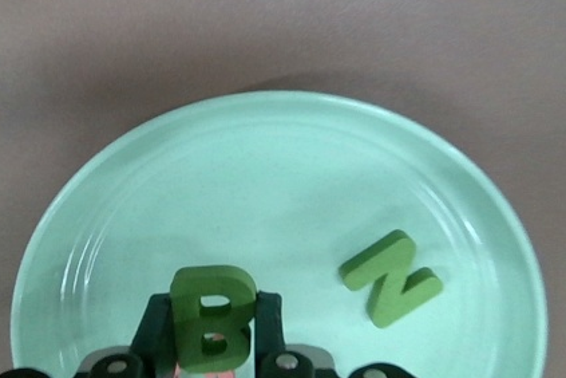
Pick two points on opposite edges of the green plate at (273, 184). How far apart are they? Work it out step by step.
True size: about 17.6 cm
Opposite edges: (42, 220), (541, 281)
Size in the image = sqrt((541 - 42)^2 + (281 - 220)^2) = 503 px
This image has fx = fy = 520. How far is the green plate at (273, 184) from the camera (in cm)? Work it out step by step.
Distance from the camera = focal length * true size / size in the image = 520 * 17.6 / 503 = 18.2 cm
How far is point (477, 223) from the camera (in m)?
0.190
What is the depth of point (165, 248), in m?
0.206
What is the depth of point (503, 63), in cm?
19.1
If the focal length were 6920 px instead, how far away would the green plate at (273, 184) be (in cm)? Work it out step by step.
Distance from the camera = focal length * true size / size in the image = 6920 * 17.6 / 503 = 242.1 cm
